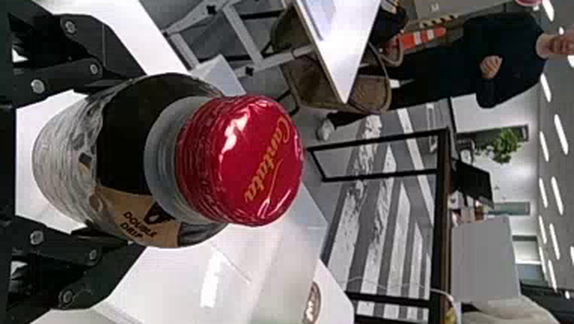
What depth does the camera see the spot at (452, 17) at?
Roughly 22.4 ft.

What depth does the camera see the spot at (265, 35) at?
Roughly 6.5 ft.

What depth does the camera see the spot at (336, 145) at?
Roughly 7.4 ft.

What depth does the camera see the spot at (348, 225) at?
Roughly 9.5 ft.

